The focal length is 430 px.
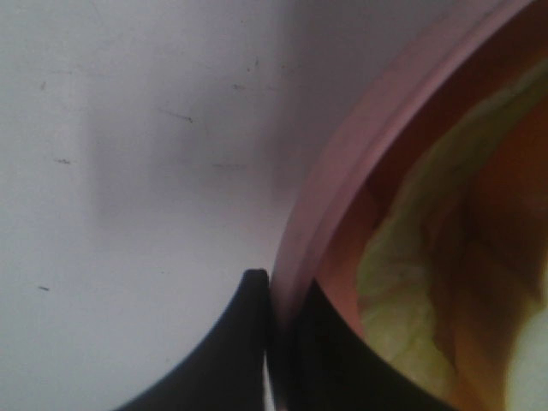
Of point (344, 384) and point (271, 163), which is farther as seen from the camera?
point (271, 163)

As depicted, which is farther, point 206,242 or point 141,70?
point 206,242

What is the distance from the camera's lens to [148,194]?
0.16 metres

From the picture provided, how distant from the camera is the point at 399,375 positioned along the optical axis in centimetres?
7.0

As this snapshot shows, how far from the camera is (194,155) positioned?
15.5 cm

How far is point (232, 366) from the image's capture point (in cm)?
7.2

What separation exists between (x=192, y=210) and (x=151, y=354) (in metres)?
0.07

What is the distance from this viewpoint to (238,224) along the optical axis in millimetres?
170

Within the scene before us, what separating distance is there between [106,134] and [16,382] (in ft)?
0.38

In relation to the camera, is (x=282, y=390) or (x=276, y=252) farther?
(x=276, y=252)

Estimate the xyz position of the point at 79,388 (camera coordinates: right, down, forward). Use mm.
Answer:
(-84, 86, 187)

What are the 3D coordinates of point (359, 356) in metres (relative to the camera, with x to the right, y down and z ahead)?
(0.015, 0.029, 0.075)

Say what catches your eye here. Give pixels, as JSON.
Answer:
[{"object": "pink plate", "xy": [342, 163]}, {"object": "sandwich", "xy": [402, 274]}]

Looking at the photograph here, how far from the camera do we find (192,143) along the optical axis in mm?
153

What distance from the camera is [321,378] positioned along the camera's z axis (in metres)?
0.07

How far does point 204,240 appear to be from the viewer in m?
0.17

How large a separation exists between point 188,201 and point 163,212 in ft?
0.03

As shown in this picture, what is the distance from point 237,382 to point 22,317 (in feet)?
0.45
